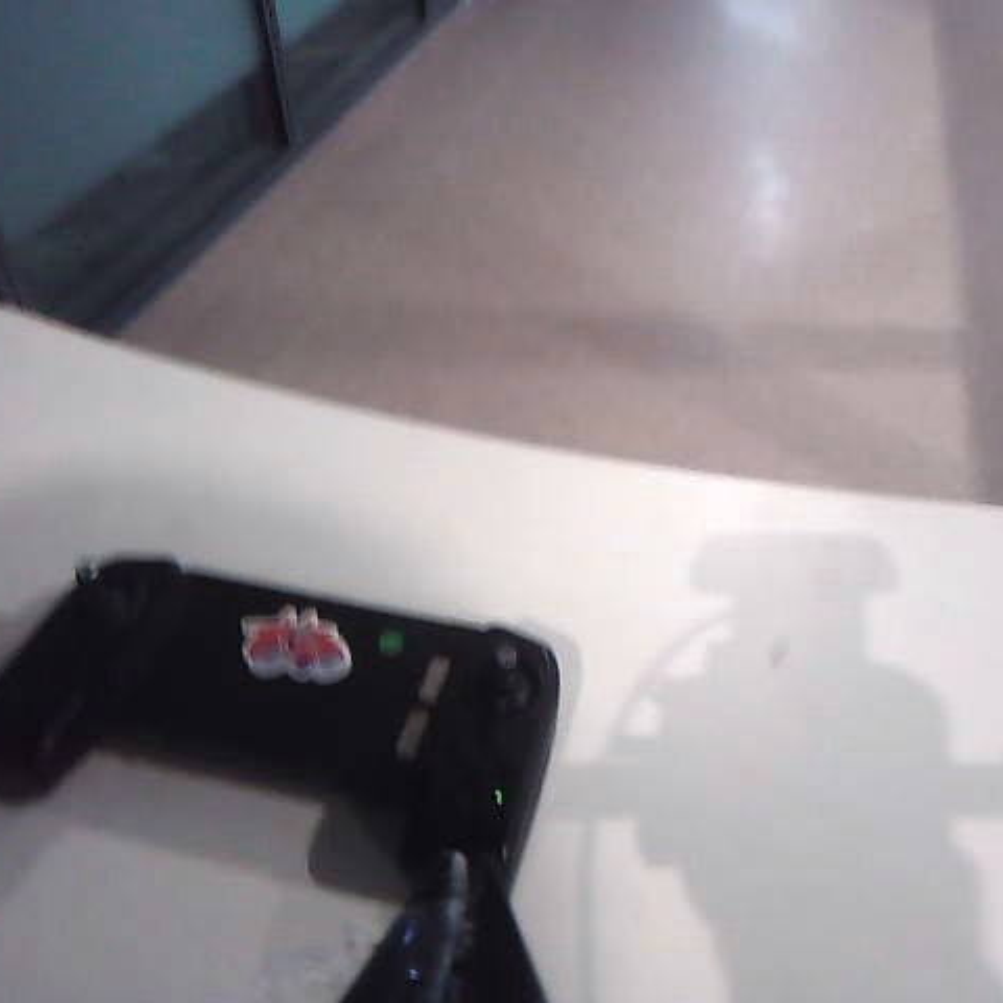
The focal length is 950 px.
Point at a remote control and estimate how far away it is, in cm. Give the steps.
Position in the image: (270, 678)
Edge pixels: (8, 664), (543, 762)
Span in the image = sqrt((543 - 8)^2 + (762 - 664)^2) = 544 px
True span ≈ 20.6 cm
Depth = focal length * true span / span in the image = 950 * 20.6 / 544 = 36.0 cm
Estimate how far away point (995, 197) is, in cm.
204.7
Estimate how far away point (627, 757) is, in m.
0.391
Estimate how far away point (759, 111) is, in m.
2.358
